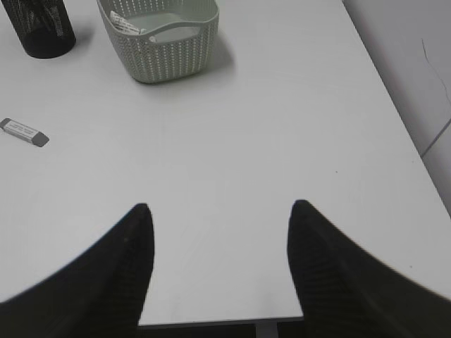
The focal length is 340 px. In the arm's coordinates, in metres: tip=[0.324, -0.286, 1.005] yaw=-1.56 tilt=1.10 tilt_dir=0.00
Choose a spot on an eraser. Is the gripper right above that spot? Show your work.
Eraser: pixel (33, 136)
Spot straight below the gripper: below the image
Gap right in the image ≈ -0.221 m
Gap up in the image ≈ 0.229 m
Image right, in the arm's axes = (cos(yaw), sin(yaw)) = (cos(-1.56), sin(-1.56)) = (0.011, -1.000)
Image up, in the arm's axes = (-sin(yaw), cos(yaw)) = (1.000, 0.011)
Move = gap right × image right + gap up × image up = -0.221 × (0.011, -1.000) + 0.229 × (1.000, 0.011) = (0.227, 0.224) m
New position = tip + move = (0.324, -0.286) + (0.227, 0.224) = (0.551, -0.062) m
Length of the move = √(0.227² + 0.224²) = 0.319 m
Lined up (within 0.02 m)? 0.319 ≥ 0.02, so no
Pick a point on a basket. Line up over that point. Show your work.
Basket: pixel (174, 48)
Spot straight below the gripper: below the image
Gap right in the image ≈ -0.054 m
Gap up in the image ≈ 0.334 m
Image right, in the arm's axes = (cos(yaw), sin(yaw)) = (cos(-1.56), sin(-1.56)) = (0.011, -1.000)
Image up, in the arm's axes = (-sin(yaw), cos(yaw)) = (1.000, 0.011)
Move = gap right × image right + gap up × image up = -0.054 × (0.011, -1.000) + 0.334 × (1.000, 0.011) = (0.333, 0.058) m
New position = tip + move = (0.324, -0.286) + (0.333, 0.058) = (0.657, -0.228) m
Length of the move = √(0.333² + 0.058²) = 0.338 m
Already lined up (within 0.02 m)? 0.338 ≥ 0.02, so no
